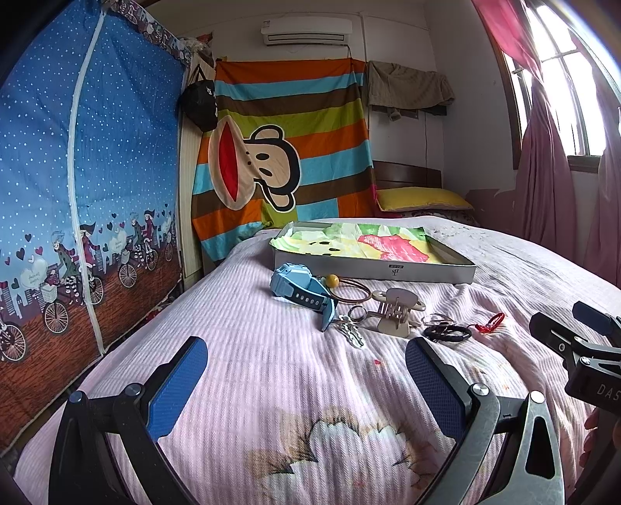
range to the yellow bead @ (332, 281):
31.5 cm
range to the yellow pillow @ (423, 199):
133.2 cm
range to the shallow box @ (373, 268):
34.5 cm
range to the blue watch @ (300, 288):
26.5 cm
range to the striped monkey cloth @ (283, 155):
160.7 cm
range to the point at (132, 140):
65.8 cm
closer to camera (the point at (240, 381) vs the point at (418, 192)):
the point at (240, 381)
range offset the point at (281, 138) behind the point at (165, 404):
154.0 cm
